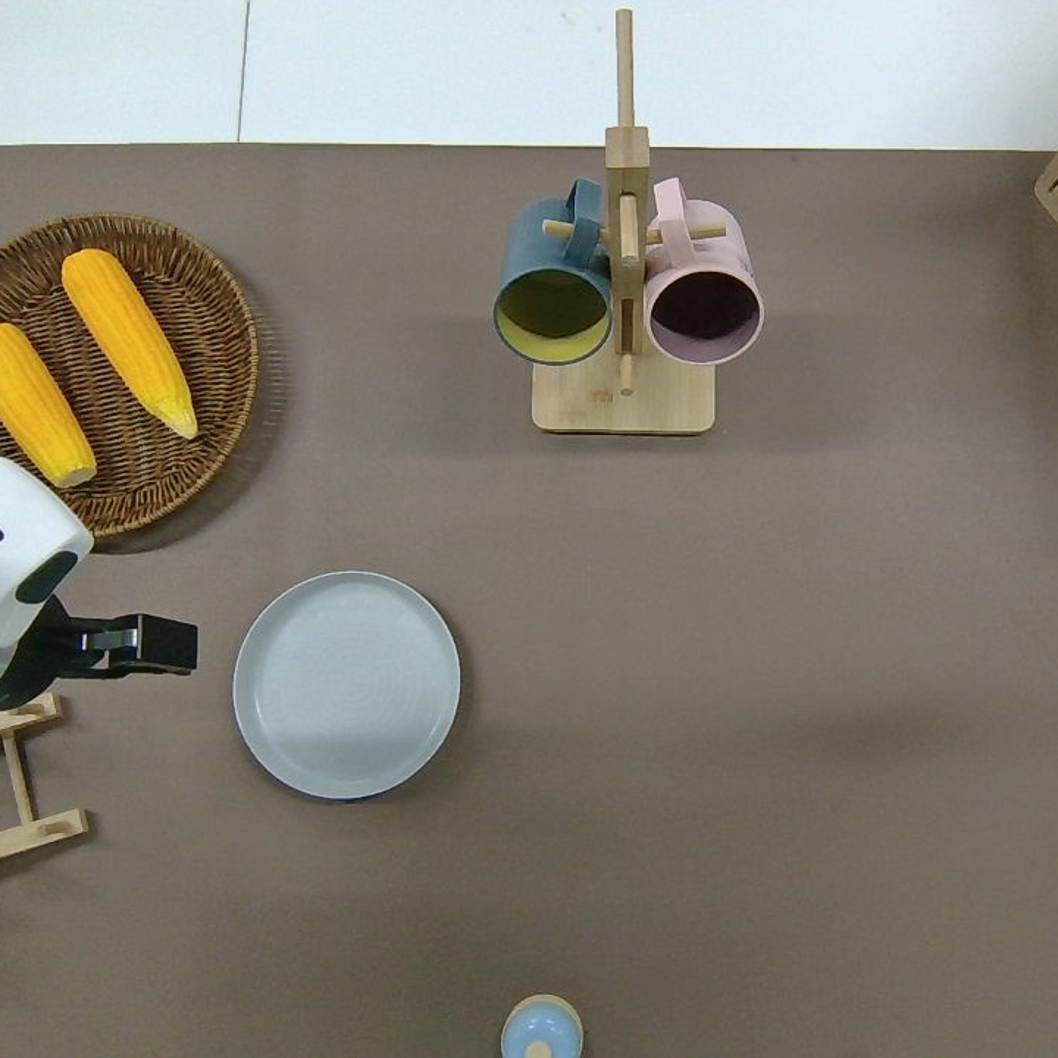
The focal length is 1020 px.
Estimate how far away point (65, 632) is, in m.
0.549
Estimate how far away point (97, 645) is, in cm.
57.0
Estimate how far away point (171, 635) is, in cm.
59.7
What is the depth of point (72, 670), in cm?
58.0
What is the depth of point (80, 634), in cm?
56.4
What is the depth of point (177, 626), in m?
0.605
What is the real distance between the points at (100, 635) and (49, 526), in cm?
10.4
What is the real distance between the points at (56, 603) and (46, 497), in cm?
8.3
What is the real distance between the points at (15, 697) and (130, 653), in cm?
5.7
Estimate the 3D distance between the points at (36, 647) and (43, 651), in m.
0.006
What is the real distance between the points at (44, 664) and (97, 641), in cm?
3.7
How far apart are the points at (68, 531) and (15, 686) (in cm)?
9.8
